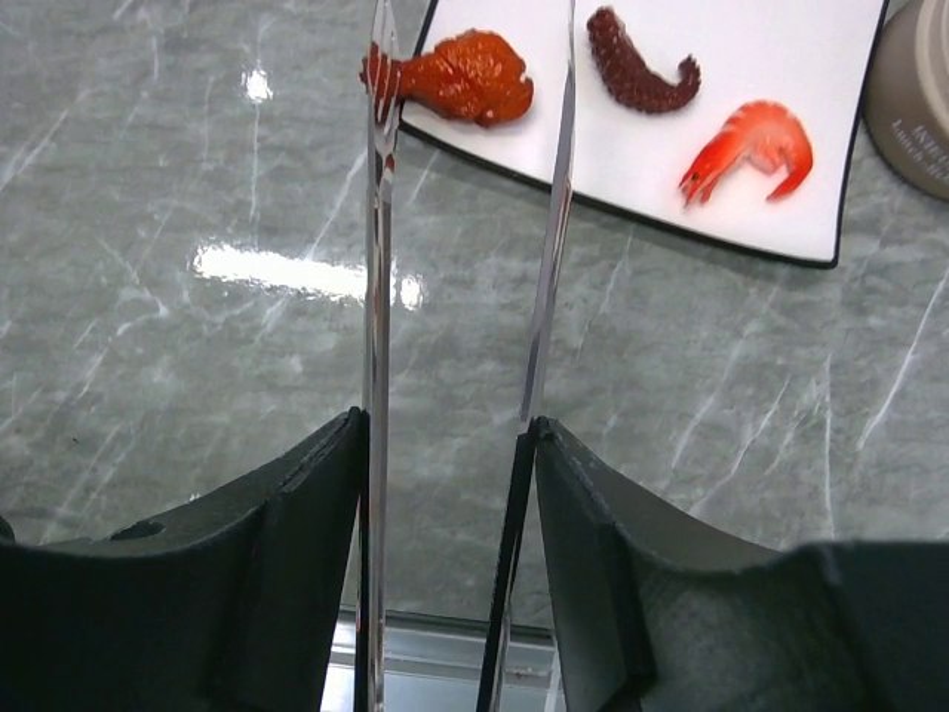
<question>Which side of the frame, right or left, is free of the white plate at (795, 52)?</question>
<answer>left</answer>
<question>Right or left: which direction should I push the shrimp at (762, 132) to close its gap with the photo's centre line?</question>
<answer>left</answer>
